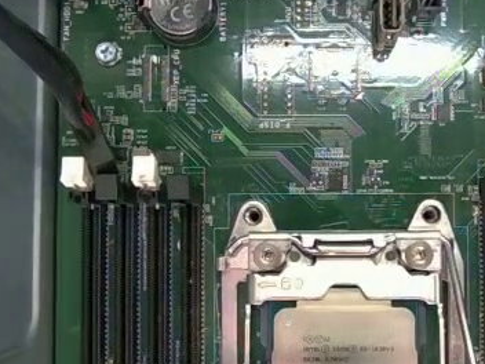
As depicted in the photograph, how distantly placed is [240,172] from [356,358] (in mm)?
67

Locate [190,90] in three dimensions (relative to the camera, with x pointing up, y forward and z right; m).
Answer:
(0.029, 0.180, -0.016)

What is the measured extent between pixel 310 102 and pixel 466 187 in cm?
5.6

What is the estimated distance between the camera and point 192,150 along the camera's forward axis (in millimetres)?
177

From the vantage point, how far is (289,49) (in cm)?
17.7

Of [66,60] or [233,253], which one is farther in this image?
[233,253]

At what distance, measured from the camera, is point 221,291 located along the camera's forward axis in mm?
169

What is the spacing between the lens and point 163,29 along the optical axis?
177 mm

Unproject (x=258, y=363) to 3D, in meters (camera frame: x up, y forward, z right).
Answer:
(-0.056, 0.164, 0.005)

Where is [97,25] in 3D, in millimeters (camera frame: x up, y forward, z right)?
(50, 186, -46)

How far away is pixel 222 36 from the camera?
0.180 meters

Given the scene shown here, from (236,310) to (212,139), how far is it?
0.177 ft

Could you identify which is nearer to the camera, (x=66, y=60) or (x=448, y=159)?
(x=66, y=60)

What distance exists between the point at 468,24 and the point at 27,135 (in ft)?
0.462

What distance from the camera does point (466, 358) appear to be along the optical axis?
157 mm

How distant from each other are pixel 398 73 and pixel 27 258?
0.127 m

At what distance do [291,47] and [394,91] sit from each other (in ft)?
0.118

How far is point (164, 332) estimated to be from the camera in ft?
0.554

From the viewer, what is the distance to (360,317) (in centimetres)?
15.7

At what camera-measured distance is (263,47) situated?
0.584 ft
